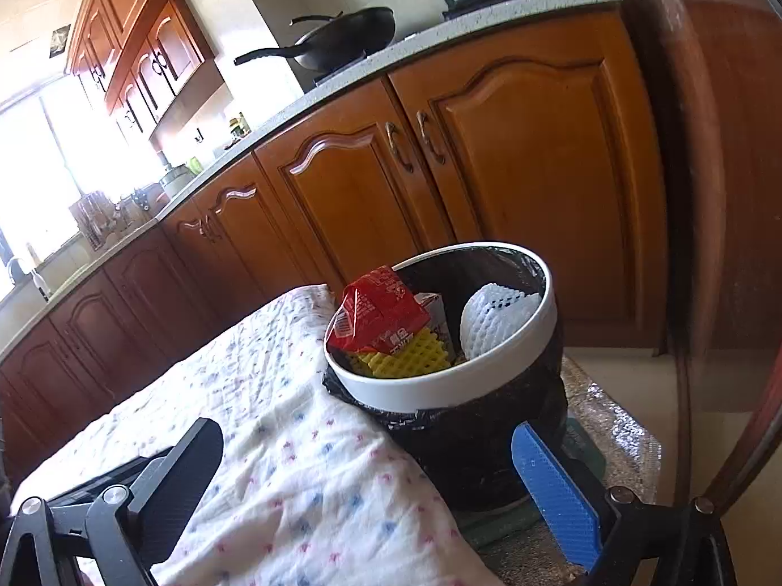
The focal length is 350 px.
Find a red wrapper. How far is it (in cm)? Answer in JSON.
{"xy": [384, 316], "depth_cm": 26.9}
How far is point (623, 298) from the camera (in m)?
0.585
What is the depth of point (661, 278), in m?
0.502
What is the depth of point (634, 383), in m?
0.608
